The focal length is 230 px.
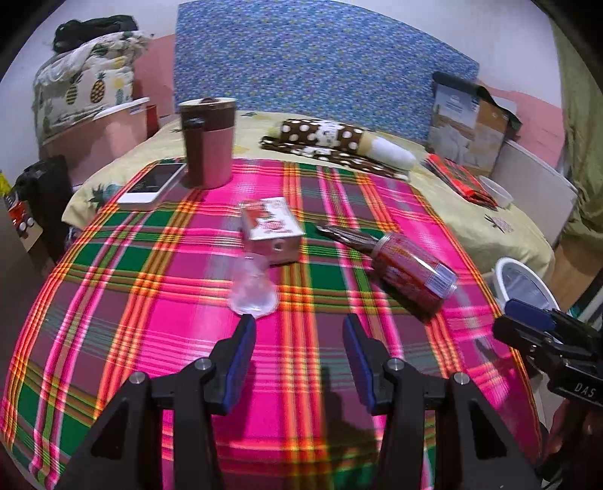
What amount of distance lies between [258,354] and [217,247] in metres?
0.126

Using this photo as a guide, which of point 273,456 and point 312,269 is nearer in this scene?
point 273,456

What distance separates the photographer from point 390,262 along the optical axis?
0.677 feet

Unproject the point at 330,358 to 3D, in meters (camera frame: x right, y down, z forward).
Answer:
(0.024, 0.075, 0.166)

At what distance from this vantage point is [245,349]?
0.309ft

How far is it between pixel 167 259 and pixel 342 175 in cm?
33.1

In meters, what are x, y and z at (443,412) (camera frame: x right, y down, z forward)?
(0.051, 0.053, 0.057)

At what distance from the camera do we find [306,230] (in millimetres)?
277

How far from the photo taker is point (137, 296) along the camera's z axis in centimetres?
17.4

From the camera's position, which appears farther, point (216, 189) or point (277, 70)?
point (277, 70)

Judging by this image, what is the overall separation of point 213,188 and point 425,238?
330 millimetres

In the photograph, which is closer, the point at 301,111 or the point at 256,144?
the point at 256,144

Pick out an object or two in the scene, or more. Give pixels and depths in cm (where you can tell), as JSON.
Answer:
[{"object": "small silver carton", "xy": [272, 234], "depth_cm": 20.7}, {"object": "white phone", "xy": [153, 187], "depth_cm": 29.0}, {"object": "plaid cloth", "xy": [151, 302], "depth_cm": 17.4}, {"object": "red can", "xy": [413, 268], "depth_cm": 19.4}, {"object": "white trash bin", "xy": [501, 271]}, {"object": "brown wrapper", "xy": [347, 236], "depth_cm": 26.8}]

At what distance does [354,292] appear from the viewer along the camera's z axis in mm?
218

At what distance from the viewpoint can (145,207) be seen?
26.5 centimetres

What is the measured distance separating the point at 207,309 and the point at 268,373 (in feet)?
0.244

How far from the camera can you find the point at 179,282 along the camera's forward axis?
19.6cm

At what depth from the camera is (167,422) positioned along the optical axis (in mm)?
109
